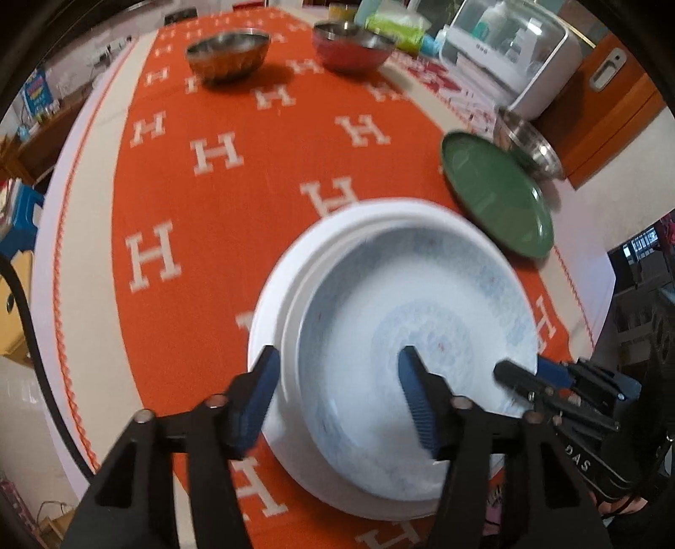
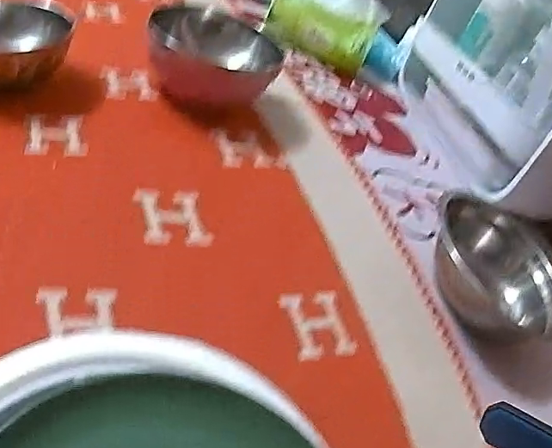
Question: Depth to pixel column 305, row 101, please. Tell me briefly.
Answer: About 558 millimeters.

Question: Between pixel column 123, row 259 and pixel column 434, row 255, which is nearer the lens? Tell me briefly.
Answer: Going with pixel column 123, row 259.

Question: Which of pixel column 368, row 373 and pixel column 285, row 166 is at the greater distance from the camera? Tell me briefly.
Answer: pixel column 285, row 166

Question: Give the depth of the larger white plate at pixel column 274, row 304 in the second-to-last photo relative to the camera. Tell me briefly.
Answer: About 140 millimeters from the camera.

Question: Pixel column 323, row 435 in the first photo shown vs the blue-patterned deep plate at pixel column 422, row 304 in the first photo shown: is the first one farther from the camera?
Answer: no

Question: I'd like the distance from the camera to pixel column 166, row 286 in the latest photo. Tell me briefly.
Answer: Estimated at 306 millimeters.

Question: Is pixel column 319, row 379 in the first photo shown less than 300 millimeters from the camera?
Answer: yes

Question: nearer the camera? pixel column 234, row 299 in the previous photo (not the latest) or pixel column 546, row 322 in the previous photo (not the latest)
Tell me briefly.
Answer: The closer one is pixel column 234, row 299 in the previous photo (not the latest).

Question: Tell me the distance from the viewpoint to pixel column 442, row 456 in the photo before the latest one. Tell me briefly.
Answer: Maybe 61 millimeters.

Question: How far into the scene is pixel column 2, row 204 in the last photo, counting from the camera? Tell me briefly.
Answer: Roughly 304 millimeters.

